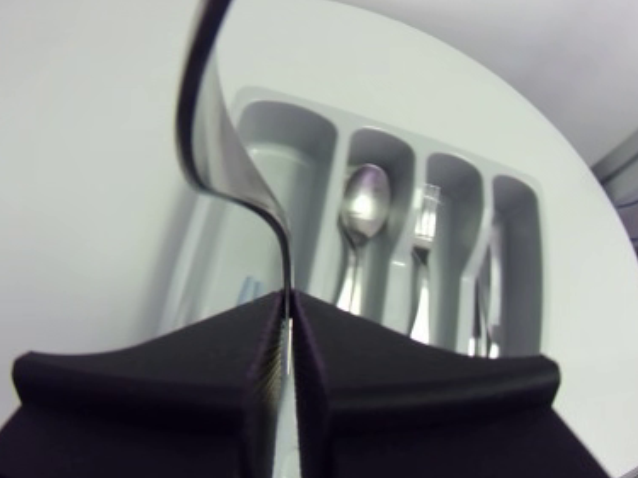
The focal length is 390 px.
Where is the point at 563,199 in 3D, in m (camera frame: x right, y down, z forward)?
(0.301, -0.040, 0.405)

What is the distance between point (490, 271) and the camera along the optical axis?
1.095 feet

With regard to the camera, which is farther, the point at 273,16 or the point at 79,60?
the point at 273,16

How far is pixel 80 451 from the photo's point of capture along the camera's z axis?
0.035 m

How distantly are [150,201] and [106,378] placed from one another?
0.281 metres

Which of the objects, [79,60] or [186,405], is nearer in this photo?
[186,405]

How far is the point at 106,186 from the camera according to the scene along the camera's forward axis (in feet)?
0.942

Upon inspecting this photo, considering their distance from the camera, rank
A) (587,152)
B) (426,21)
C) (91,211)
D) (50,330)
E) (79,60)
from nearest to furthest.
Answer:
1. (50,330)
2. (91,211)
3. (79,60)
4. (426,21)
5. (587,152)

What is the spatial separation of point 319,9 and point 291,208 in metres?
0.286

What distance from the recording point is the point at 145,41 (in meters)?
0.350

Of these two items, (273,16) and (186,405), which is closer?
(186,405)

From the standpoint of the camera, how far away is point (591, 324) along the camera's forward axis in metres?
0.350

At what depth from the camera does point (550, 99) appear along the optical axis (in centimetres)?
61.2

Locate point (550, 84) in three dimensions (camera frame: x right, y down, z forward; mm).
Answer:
(431, -269, 576)

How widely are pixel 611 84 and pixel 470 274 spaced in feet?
1.952

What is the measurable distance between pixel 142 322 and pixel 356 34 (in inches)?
15.40

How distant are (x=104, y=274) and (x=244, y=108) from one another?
168 mm

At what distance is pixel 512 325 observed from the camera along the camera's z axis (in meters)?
0.302

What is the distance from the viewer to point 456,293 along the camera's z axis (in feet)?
0.993

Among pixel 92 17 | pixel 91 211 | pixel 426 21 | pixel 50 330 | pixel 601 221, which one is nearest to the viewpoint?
pixel 50 330

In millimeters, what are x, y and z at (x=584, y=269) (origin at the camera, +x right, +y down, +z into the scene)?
(310, 44, 375)

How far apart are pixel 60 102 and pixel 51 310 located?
8.10 inches

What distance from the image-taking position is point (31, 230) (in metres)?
0.257
